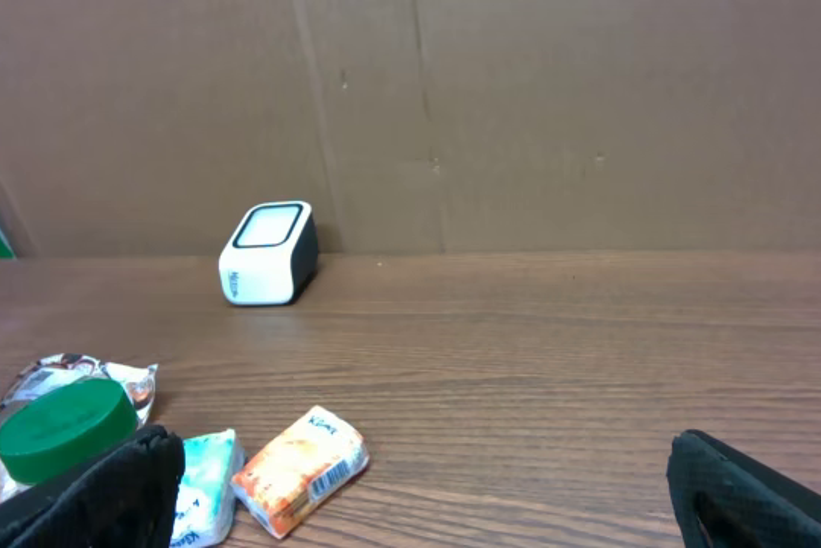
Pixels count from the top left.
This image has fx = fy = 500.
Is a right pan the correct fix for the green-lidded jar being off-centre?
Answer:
No
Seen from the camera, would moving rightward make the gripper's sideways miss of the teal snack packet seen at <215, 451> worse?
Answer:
Yes
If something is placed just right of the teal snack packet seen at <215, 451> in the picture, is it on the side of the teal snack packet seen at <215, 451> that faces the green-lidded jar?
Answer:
No
